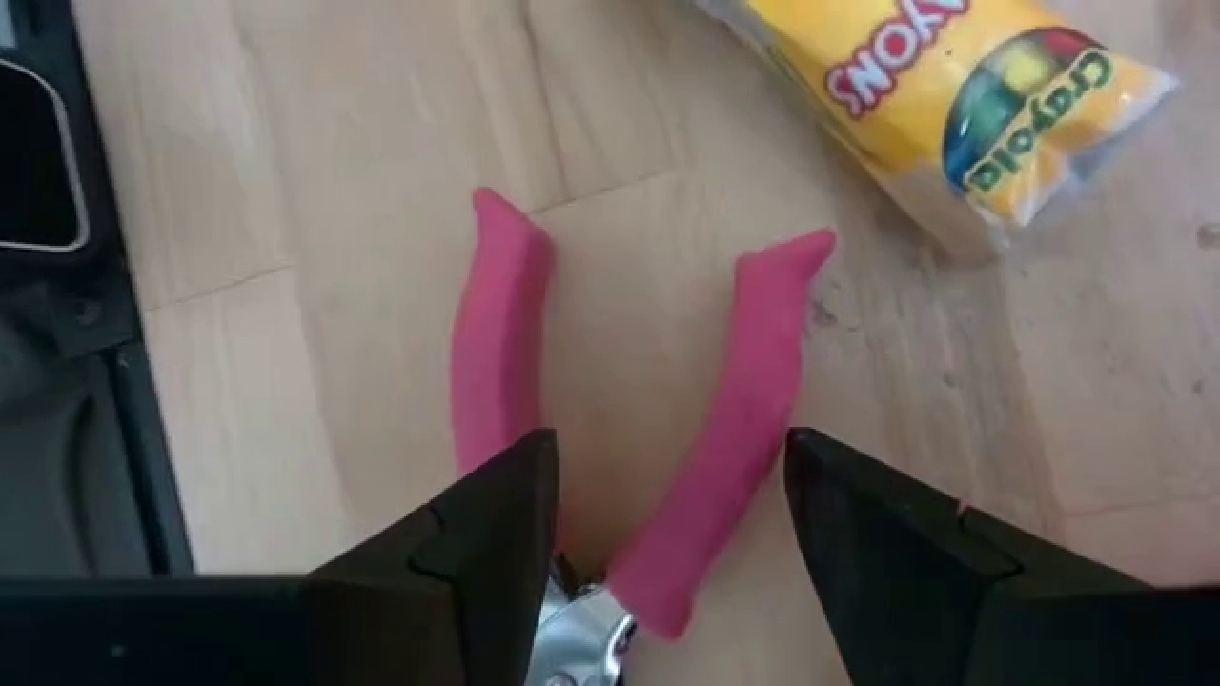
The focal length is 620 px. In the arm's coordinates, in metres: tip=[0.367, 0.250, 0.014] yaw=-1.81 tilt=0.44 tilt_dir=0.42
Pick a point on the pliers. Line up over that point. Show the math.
Pliers: pixel (723, 444)
Where the gripper would land: (682, 445)
Offset right in the picture ≈ 0.010 m
Offset up in the picture ≈ 0.002 m
Picture right, in the arm's axes = (cos(yaw), sin(yaw)) = (cos(-1.81), sin(-1.81)) = (-0.237, -0.972)
Picture up, in the arm's axes = (-sin(yaw), cos(yaw)) = (0.972, -0.237)
Move = offset right * picture right + offset up * picture up = 0.010 * (-0.237, -0.972) + 0.002 * (0.972, -0.237) = (0.000, -0.010) m
New position = tip + move = (0.367, 0.250) + (0.000, -0.010) = (0.367, 0.240) m
Length of the move = sqrt(0.000^2 + (-0.010)^2) = 0.010 m
Already lined up (within 0.02 m)? 0.010 < 0.02, so yes
